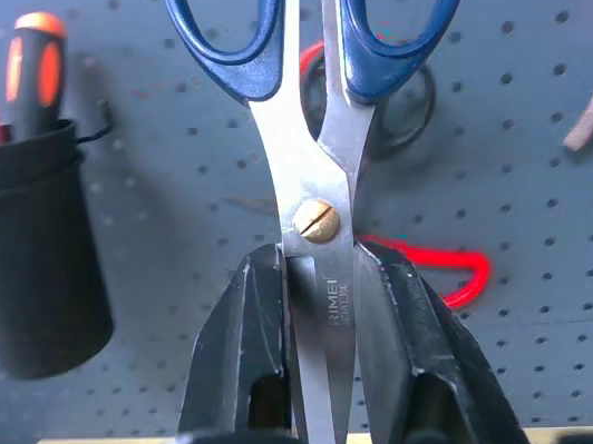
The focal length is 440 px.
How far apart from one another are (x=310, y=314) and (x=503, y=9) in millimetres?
196

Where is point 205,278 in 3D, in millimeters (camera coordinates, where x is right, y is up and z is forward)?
(-62, -39, 298)

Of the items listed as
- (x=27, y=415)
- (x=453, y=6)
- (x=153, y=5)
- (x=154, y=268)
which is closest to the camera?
(x=453, y=6)

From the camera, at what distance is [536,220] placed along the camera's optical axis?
0.839 feet

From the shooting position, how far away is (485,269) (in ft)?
0.87

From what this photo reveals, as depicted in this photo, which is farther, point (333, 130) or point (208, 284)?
point (208, 284)

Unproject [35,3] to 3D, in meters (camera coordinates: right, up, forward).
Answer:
(-0.140, 0.117, 0.227)

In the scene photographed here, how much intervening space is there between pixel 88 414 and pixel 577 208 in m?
0.40

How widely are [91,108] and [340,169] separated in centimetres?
20.6

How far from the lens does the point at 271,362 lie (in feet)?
0.21

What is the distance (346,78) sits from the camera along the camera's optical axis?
9.2cm

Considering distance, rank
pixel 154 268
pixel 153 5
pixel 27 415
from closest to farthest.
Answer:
pixel 153 5, pixel 154 268, pixel 27 415

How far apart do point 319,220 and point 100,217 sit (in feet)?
0.75

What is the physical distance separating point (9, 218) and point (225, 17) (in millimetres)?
141

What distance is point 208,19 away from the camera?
0.729 ft

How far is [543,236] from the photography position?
0.852ft

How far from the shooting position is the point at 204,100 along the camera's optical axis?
9.59 inches

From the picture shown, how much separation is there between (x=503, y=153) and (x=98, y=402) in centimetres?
35.7

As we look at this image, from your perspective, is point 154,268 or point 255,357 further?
point 154,268

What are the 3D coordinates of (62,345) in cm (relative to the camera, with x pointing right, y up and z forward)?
(-12.1, -6.4, 22.3)

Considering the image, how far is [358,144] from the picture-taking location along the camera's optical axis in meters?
0.10

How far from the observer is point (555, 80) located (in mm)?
224

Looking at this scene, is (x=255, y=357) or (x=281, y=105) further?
(x=281, y=105)
